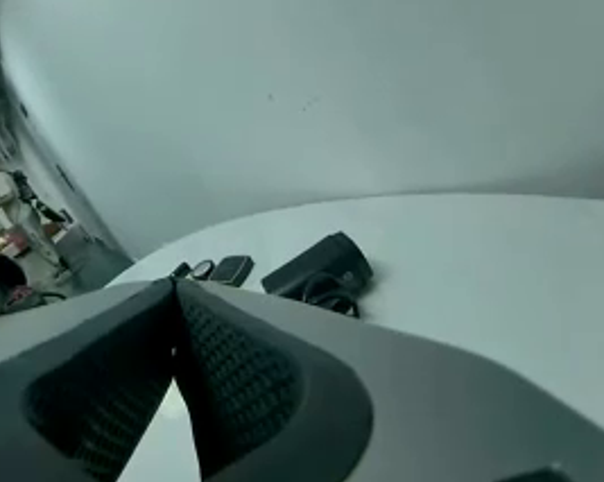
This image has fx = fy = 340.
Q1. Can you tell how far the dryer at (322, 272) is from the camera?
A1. About 41.0 centimetres.

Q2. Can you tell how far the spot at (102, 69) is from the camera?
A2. About 85.0 centimetres.

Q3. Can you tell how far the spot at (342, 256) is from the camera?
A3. About 41.5 centimetres.

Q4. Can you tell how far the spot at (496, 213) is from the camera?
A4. About 42.4 centimetres.

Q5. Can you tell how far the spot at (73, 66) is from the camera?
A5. About 99.0 centimetres.

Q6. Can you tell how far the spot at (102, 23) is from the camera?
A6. About 67.2 centimetres.

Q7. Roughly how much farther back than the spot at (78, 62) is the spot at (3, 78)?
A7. About 146.6 centimetres.

